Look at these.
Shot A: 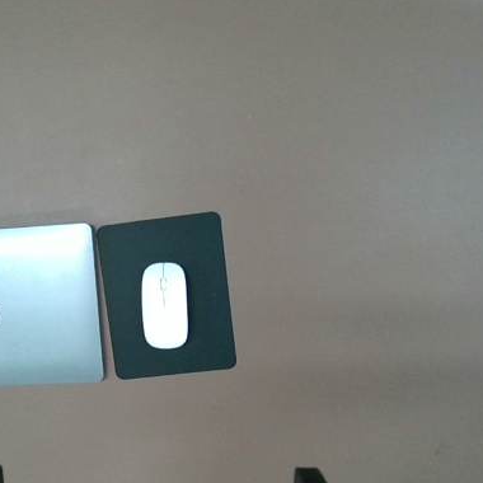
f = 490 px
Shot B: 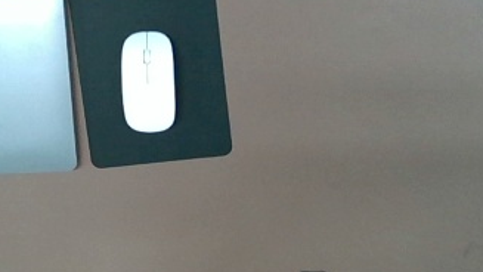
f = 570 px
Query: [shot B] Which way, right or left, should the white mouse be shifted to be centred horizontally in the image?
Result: Right
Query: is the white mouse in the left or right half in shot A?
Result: Left
